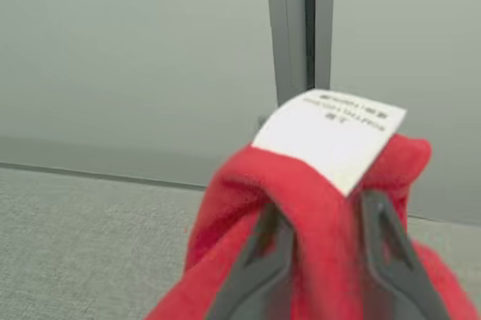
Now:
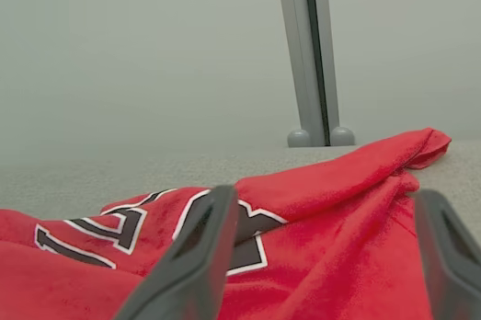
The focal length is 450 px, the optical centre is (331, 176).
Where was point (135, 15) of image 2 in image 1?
out of view
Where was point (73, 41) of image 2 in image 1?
out of view
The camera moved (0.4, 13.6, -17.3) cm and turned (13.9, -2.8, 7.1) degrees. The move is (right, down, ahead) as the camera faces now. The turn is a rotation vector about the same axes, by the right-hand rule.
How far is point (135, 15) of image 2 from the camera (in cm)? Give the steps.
In image 1: out of view, so can't triangulate
Depth by eye ≈ 66.3 cm
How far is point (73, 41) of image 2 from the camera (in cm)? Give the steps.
In image 1: out of view, so can't triangulate
Depth by eye ≈ 69.5 cm
